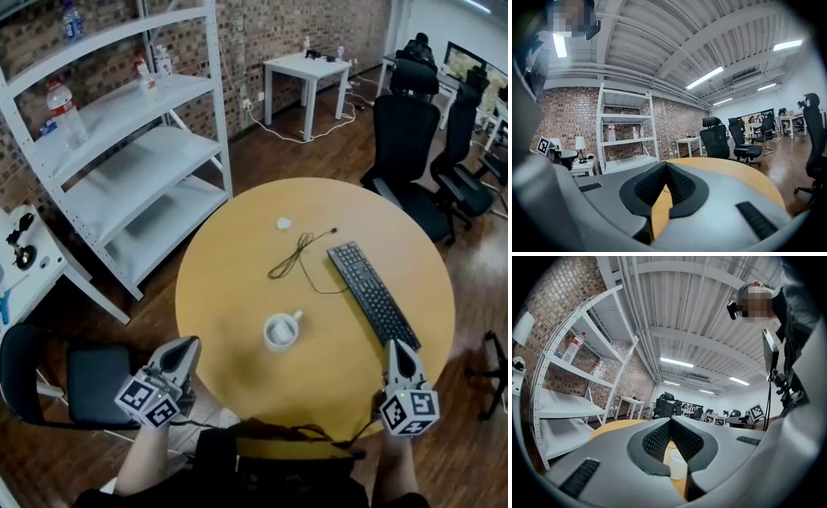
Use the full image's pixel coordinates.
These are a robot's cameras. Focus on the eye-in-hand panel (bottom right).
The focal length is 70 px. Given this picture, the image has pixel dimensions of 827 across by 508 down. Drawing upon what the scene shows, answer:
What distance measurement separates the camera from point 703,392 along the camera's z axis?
4.62 meters

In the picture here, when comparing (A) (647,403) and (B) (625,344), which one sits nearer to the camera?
(B) (625,344)

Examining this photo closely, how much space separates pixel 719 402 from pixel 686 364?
4.04 m

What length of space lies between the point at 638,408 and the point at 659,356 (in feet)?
9.28

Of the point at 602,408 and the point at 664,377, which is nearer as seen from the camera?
the point at 602,408

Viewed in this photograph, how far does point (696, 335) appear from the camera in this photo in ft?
5.83

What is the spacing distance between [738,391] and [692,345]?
3.95 metres

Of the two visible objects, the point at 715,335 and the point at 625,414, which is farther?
the point at 625,414

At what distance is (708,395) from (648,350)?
4.43m

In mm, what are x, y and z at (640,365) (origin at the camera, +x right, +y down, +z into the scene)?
(-1227, -652, 2856)

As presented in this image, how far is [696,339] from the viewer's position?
1.78m

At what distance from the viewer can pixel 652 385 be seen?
5229 mm

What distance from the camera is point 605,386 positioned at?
138.3 cm

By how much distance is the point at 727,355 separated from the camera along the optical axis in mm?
1743

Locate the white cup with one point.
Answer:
(677,465)

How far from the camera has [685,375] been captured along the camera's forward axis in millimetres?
4537

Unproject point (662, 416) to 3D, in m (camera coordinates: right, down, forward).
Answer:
(-0.146, 0.662, 1.353)

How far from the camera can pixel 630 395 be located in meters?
2.66
